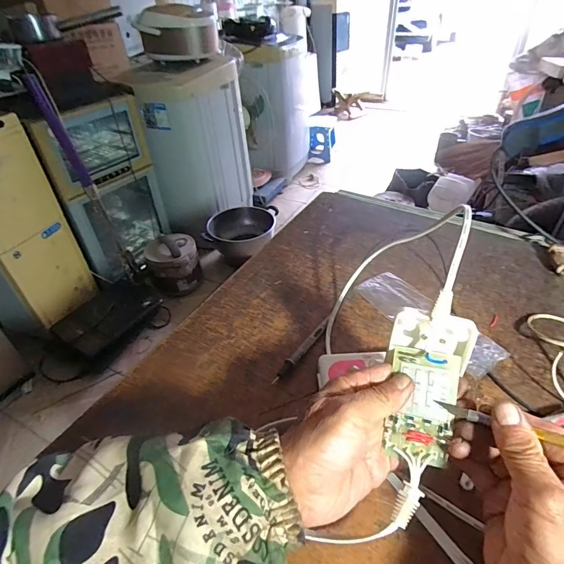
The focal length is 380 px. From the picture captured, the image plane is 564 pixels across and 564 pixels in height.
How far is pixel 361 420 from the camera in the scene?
0.260m

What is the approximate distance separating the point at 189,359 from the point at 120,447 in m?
0.146

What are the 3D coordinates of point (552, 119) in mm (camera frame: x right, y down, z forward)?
(1164, -700, 1626)

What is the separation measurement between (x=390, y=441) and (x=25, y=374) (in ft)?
4.574

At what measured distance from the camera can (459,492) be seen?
319 mm

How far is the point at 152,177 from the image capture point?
160.9cm

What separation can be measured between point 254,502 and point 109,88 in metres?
1.487

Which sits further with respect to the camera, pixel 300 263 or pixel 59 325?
pixel 59 325

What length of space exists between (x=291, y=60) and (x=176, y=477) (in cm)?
238.7

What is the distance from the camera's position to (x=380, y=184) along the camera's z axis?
2706mm

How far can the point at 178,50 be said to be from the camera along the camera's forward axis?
5.316 feet

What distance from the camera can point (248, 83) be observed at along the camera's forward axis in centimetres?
201.7

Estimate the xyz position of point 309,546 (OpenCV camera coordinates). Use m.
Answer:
(0.021, 0.203, 0.290)

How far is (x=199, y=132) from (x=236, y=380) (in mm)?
1449

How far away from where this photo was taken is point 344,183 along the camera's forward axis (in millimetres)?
2633

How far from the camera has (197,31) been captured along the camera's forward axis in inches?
62.49

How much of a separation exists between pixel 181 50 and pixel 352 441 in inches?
71.99

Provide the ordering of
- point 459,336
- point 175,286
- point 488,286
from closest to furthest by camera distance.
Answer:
point 459,336
point 488,286
point 175,286

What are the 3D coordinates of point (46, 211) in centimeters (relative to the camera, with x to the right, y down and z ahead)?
(-78.2, -23.5, 125.2)

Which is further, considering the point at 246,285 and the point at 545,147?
the point at 545,147

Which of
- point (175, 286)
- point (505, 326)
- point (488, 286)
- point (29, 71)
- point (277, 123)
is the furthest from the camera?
point (277, 123)

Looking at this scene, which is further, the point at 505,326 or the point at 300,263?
the point at 300,263

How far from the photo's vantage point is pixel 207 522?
227mm
